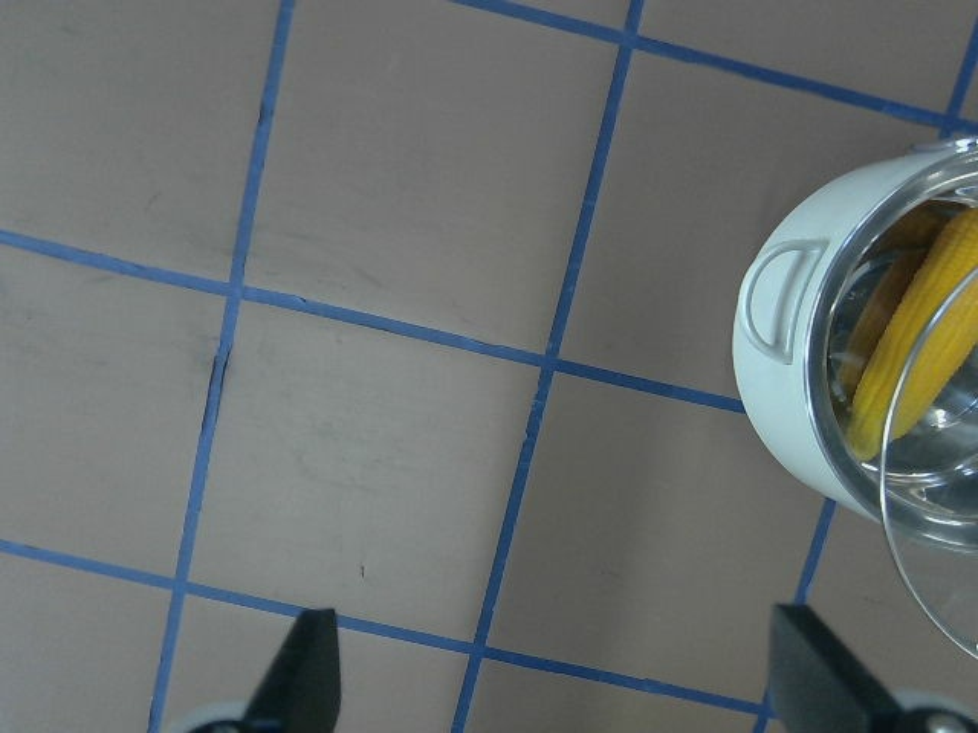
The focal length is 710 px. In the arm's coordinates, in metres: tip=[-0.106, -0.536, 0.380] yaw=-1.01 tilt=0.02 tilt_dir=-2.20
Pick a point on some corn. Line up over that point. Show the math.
Corn: pixel (952, 258)
Spot straight below the gripper: (506, 384)
Gap right in the image ≈ 0.278 m
Gap up in the image ≈ 0.090 m
Image right, in the arm's axes = (cos(yaw), sin(yaw)) = (cos(-1.01), sin(-1.01)) = (0.532, -0.847)
Image up, in the arm's axes = (-sin(yaw), cos(yaw)) = (0.847, 0.532)
Move = gap right × image right + gap up × image up = 0.278 × (0.532, -0.847) + 0.090 × (0.847, 0.532) = (0.224, -0.188) m
Goal = tip + move = (-0.106, -0.536) + (0.224, -0.188) = (0.118, -0.724) m
Distance to move = √(0.224² + (-0.188)²) = 0.292 m
Lined up before the move (within 0.02 m)? 0.292 ≥ 0.02, so no
